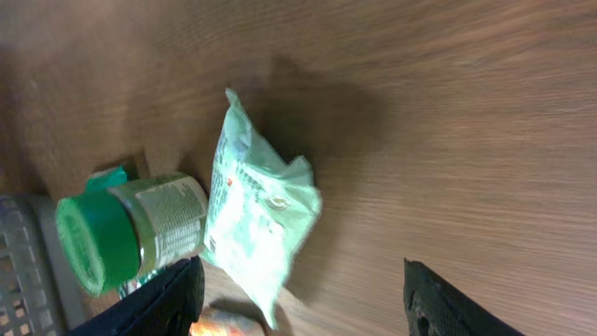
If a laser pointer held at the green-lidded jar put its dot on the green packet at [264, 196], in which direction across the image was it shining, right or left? Right.
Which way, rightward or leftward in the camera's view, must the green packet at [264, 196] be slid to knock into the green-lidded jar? Leftward.
